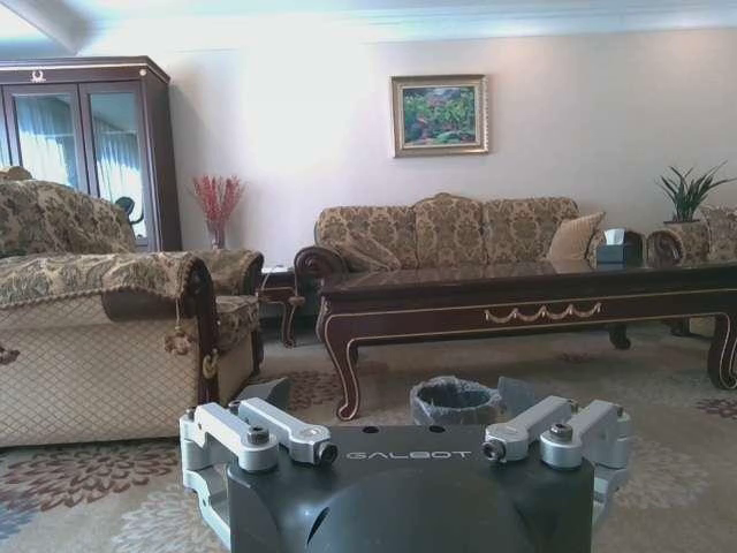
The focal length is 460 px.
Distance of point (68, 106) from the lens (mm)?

It's 3200 mm away.

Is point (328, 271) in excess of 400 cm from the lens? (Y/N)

N

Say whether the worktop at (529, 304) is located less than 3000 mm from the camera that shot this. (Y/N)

Y

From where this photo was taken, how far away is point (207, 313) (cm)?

It's about 157.8 cm away.

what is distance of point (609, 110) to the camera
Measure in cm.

Approximately 375.3 cm.

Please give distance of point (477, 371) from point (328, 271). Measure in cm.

The distance is about 112.6 cm.

